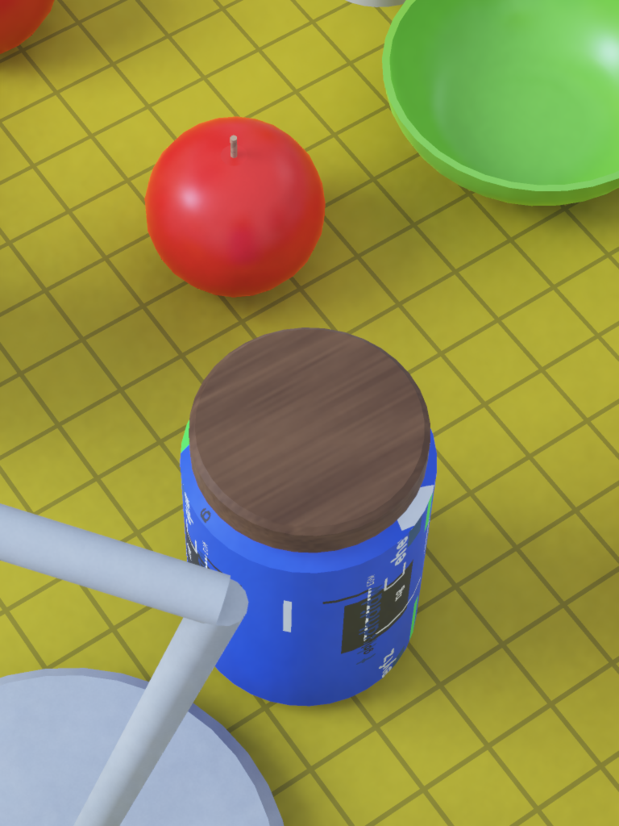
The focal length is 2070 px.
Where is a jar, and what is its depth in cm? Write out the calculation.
Location: (311, 509)
Endpoints: (184, 516), (429, 516)
Span in pixels = 429 - 184 = 245 px
True span ≈ 7.7 cm
Depth = focal length × true span / span in pixels = 2070 × 7.7 / 245 = 65.1 cm
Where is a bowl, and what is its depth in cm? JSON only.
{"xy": [510, 94], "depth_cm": 85.8}
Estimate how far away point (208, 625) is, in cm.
46.0
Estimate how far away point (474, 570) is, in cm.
74.7
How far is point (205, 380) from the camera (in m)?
0.64
